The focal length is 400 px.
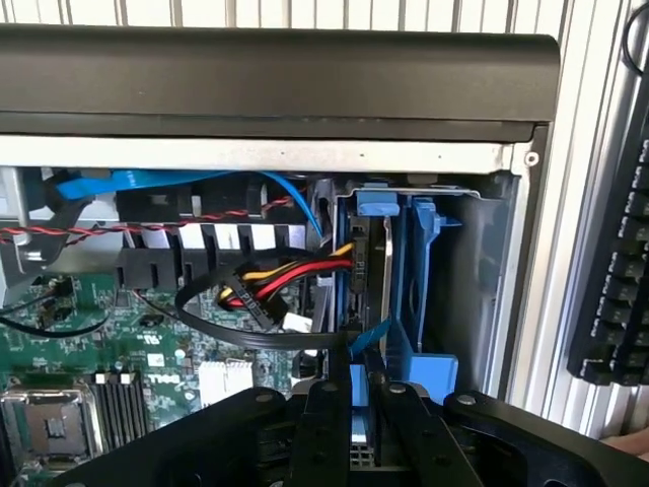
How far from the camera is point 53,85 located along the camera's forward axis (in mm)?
135

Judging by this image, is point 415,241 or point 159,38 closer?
point 159,38

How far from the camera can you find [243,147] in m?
0.141

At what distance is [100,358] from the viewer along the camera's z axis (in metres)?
0.331

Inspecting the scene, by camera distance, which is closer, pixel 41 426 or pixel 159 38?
pixel 159 38

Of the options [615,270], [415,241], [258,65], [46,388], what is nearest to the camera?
[258,65]

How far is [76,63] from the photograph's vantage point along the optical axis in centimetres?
13.3

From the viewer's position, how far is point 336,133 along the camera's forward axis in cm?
13.9

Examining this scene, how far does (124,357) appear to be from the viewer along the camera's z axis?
33.0 centimetres

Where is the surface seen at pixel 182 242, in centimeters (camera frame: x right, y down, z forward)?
(-8.1, -0.3, 22.6)

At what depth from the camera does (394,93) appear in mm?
135

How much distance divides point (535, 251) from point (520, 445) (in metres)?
0.278

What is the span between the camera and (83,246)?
316 mm

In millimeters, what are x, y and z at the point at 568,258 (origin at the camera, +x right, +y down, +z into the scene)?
(204, 9, 331)

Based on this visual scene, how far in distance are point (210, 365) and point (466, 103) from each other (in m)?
0.275

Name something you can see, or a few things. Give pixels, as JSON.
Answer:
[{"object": "blue-edged disk", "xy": [362, 394]}]

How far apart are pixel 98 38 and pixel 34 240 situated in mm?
84

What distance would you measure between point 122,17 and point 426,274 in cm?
27.9
